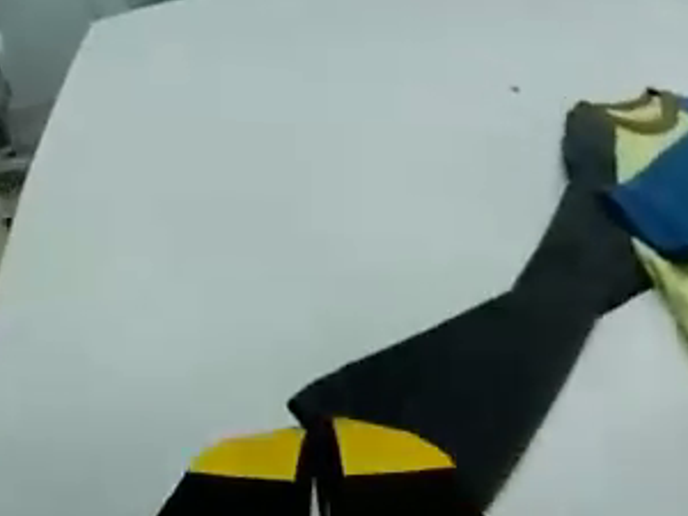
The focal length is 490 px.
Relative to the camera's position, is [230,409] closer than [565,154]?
Yes

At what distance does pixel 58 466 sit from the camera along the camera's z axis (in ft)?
0.665

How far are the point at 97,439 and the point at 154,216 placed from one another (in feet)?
0.577

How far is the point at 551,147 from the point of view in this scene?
375 mm

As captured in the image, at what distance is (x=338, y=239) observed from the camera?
0.313 metres

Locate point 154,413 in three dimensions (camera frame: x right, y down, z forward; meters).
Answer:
(-0.096, 0.082, 0.228)

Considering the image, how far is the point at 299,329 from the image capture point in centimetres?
26.5

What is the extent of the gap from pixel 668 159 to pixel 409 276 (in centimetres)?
26.6

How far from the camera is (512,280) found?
280mm

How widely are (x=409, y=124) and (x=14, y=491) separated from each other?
396mm

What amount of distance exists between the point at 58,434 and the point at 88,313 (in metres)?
0.085

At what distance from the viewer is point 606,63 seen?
1.647ft

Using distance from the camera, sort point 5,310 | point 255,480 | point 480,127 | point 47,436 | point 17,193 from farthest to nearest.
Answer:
1. point 17,193
2. point 480,127
3. point 5,310
4. point 47,436
5. point 255,480

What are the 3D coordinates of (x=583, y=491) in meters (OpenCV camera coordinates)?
(0.110, 0.110, 0.187)

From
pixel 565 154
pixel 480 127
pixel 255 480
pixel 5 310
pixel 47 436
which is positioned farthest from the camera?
pixel 480 127

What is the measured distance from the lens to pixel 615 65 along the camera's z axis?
19.68 inches

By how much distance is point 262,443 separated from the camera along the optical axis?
0.345ft

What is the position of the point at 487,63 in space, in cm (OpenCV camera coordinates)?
(16.4, -21.6, 50.0)

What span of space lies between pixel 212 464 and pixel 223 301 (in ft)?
0.631

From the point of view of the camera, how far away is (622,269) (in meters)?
0.272

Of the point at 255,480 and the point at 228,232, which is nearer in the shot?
the point at 255,480

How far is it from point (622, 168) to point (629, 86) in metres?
0.192

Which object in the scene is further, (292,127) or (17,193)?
(17,193)
